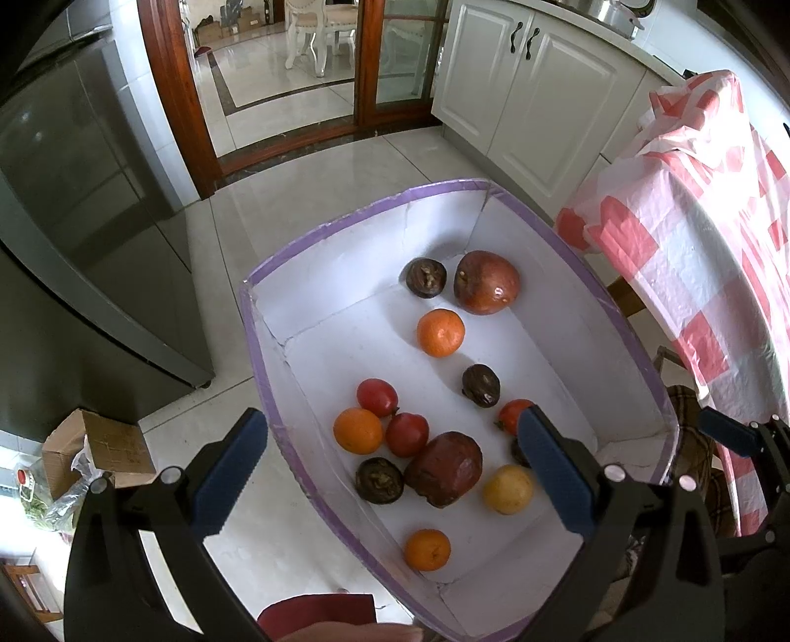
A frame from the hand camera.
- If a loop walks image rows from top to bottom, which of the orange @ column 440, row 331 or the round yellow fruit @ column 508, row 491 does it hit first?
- the orange
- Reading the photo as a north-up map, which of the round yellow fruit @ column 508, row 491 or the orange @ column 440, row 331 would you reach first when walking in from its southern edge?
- the round yellow fruit
